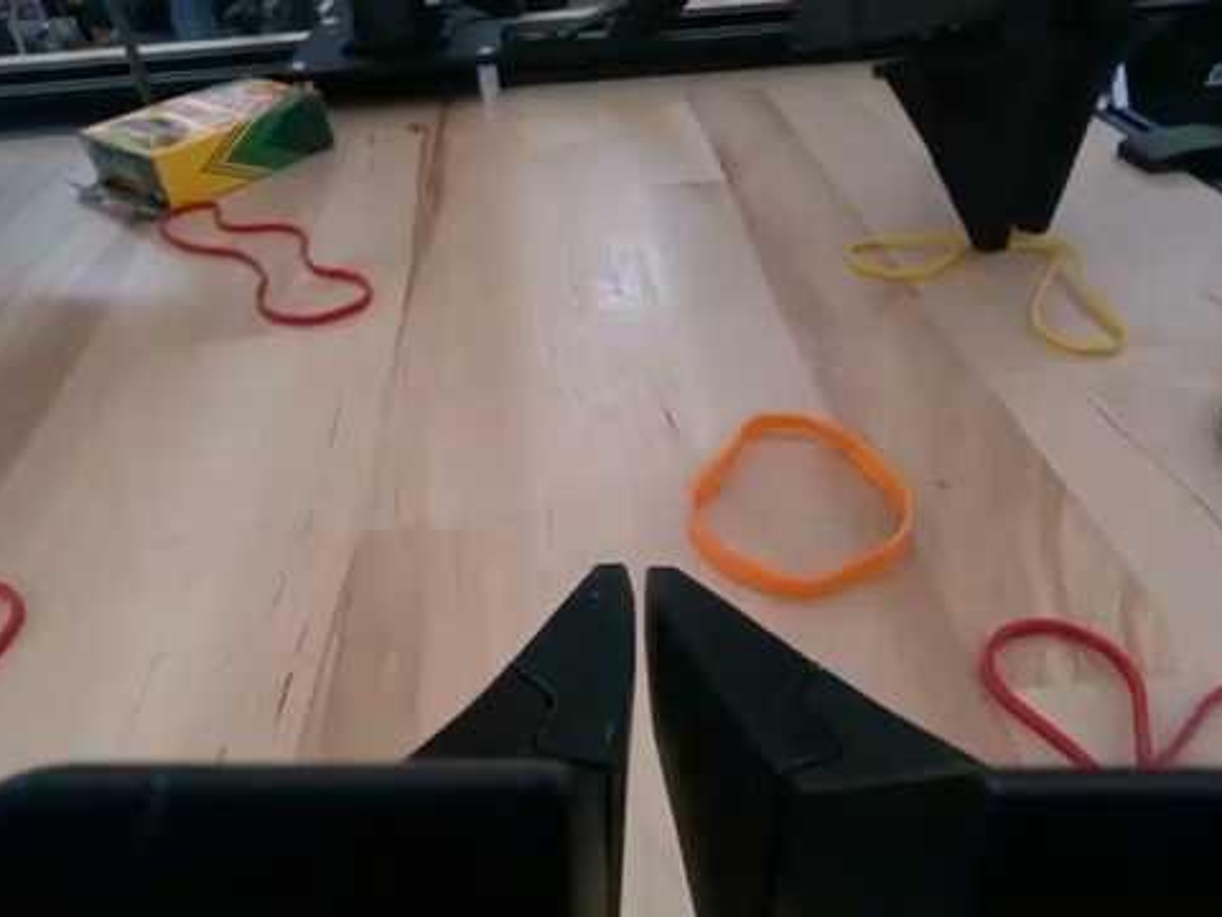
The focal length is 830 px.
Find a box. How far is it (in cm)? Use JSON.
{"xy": [182, 151], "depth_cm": 37.7}
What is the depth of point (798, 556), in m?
0.20
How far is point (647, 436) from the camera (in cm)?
24.0
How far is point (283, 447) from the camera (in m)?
0.25
